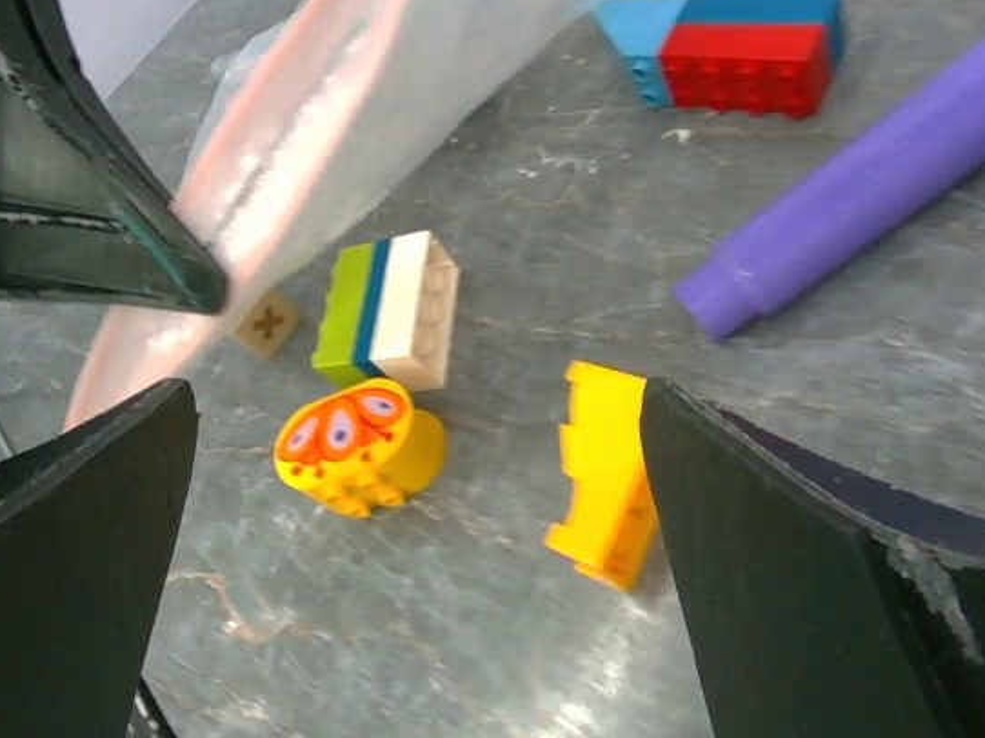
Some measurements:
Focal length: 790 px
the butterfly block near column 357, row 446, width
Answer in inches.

From the image, the width of the butterfly block near column 357, row 446 is estimated at 2.6in.

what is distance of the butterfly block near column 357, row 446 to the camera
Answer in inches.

The camera sees the butterfly block near column 357, row 446 at a depth of 12.0in.

